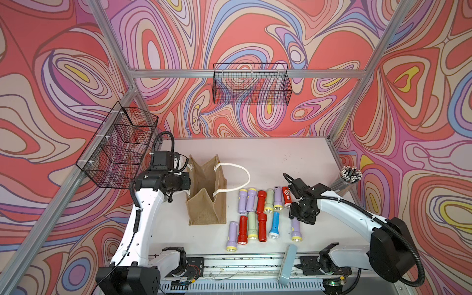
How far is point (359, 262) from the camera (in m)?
0.53
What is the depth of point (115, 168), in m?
0.77
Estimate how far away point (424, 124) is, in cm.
64.1
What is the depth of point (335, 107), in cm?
109.0
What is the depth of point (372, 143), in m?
0.89
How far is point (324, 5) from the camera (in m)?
0.73
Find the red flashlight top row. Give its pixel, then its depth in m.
(262, 195), 0.925 m
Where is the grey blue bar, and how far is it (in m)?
(289, 256), 0.732 m
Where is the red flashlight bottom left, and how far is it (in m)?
(242, 239), 0.796 m
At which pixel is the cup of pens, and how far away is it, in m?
(350, 174), 0.864 m
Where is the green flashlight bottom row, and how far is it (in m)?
(252, 218), 0.851 m
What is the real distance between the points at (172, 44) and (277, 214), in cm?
93.6
